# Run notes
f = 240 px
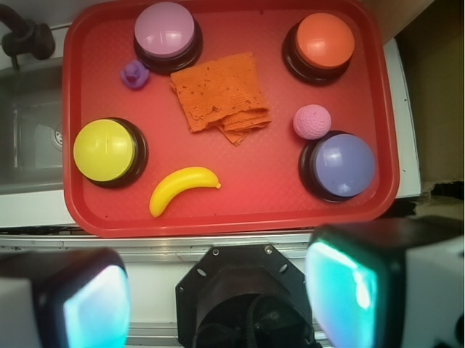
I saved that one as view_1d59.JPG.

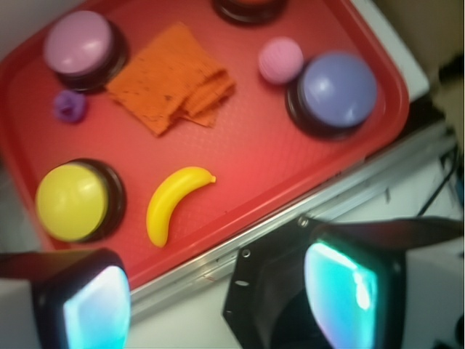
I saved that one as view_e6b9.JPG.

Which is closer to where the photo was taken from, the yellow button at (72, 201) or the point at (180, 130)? the yellow button at (72, 201)
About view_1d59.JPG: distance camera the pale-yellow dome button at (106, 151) 0.263 m
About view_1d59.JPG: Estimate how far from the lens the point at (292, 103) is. 0.308 m
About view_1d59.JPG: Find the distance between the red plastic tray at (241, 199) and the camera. 0.300 m
